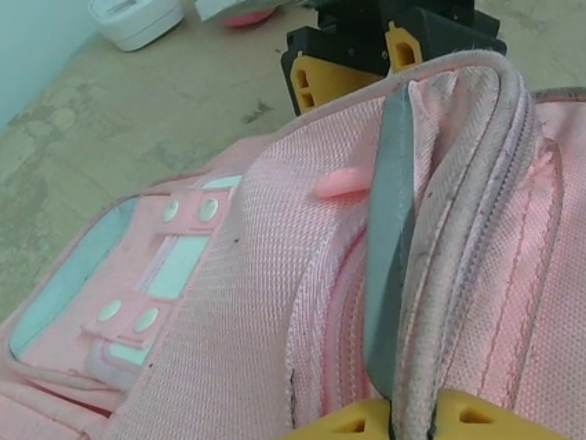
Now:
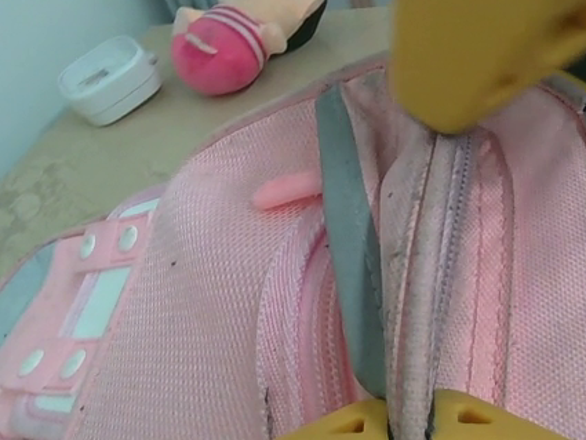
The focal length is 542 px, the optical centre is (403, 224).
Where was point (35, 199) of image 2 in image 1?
[70, 113]
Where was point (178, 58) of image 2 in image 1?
out of view
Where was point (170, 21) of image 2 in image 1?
out of view
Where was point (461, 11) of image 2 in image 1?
out of view
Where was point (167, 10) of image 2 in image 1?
out of view
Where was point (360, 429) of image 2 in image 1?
on the gripper
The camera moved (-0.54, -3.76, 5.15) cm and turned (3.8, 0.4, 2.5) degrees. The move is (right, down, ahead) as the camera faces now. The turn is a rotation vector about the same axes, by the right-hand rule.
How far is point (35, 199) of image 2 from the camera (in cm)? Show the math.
Same point in image 1: (70, 113)
Lens distortion: small
Without the rotation = (70, 113) rotated by (-3.8, -0.4, -2.5) degrees = (65, 164)
Parallax in y = 164 - 199 = -35 px
Pixels from centre = 164 - 224 = -60 px
Depth = (focal length * move down - pixels from centre * move ahead) / parallax = (542 * (-3.76) - (-60) * 5.15) / (-35) = (-2037.92 - (-309)) / (-35) = -1728.92 / (-35) = 49.4 cm
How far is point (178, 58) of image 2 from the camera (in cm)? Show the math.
Same point in image 1: out of view, so can't triangulate
Depth by eye ≈ 51.4 cm
